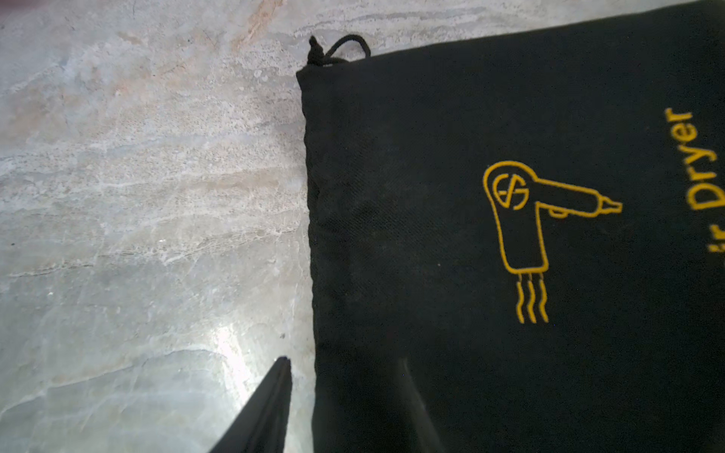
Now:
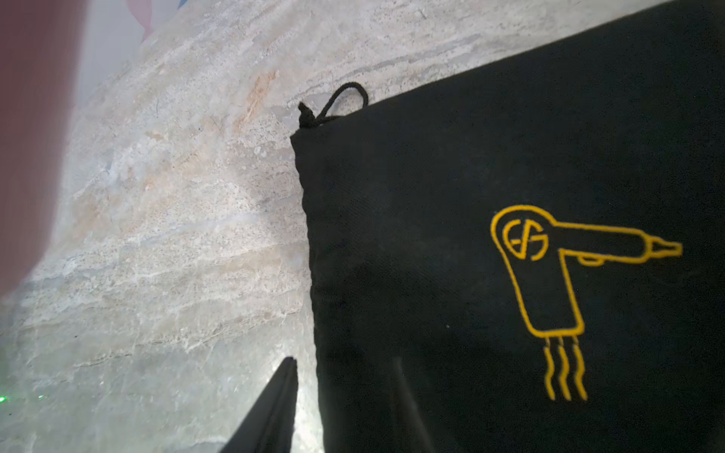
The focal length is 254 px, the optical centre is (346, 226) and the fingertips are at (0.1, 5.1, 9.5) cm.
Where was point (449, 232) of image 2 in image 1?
[447, 178]
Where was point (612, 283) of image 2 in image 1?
[570, 231]
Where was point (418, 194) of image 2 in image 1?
[422, 144]
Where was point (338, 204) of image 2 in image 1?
[344, 144]
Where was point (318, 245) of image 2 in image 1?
[323, 183]
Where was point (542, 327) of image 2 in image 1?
[516, 265]
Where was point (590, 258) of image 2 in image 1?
[558, 211]
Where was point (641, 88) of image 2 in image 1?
[612, 77]
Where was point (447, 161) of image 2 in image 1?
[449, 119]
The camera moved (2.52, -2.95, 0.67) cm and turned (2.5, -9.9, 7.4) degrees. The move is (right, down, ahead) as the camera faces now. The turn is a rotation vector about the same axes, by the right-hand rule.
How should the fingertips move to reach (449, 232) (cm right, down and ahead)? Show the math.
Same point in image 1: (447, 178)
Lens distortion: small
Corrected for the turn = (447, 178) rotated by (-2.5, 9.9, -7.4) degrees = (494, 169)
Disparity in y = 169 - 232 = -63 px
Pixels from centre = 169 - 226 = -57 px
Depth = (focal length × move down - pixels from centre × move ahead) / disparity = (254 × (-2.95) - (-57) × 0.67) / (-63) = (-749.3 - (-38.19)) / (-63) = -711.11 / (-63) = 11.3 cm
Right of the camera = (x - centre x) × depth / focal length = (449 - 346) × 11.3 / 254 = 4.6 cm
Down from the camera = (y - centre y) × depth / focal length = (232 - 226) × 11.3 / 254 = 0.3 cm
Offset = (right, down, depth) - fingertips = (4.6, 0.3, 11.3) - (0.1, 5.1, 9.5) = (4.5, -4.8, 1.8) cm
Between the fingers? no
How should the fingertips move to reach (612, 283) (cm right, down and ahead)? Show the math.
Same point in image 1: (570, 231)
Lens distortion: small
Corrected for the turn = (570, 231) rotated by (-2.5, 9.9, -7.4) degrees = (662, 206)
Disparity in y = 206 - 283 = -77 px
Pixels from centre = 206 - 226 = -20 px
Depth = (focal length × move down - pixels from centre × move ahead) / disparity = (254 × (-2.95) - (-20) × 0.67) / (-77) = (-749.3 - (-13.4)) / (-77) = -735.9 / (-77) = 9.6 cm
Right of the camera = (x - centre x) × depth / focal length = (612 - 346) × 9.6 / 254 = 10.1 cm
Down from the camera = (y - centre y) × depth / focal length = (283 - 226) × 9.6 / 254 = 2.2 cm
Offset = (right, down, depth) - fingertips = (10.1, 2.2, 9.6) - (0.1, 5.1, 9.5) = (10.0, -2.9, 0.1) cm
Between the fingers? no
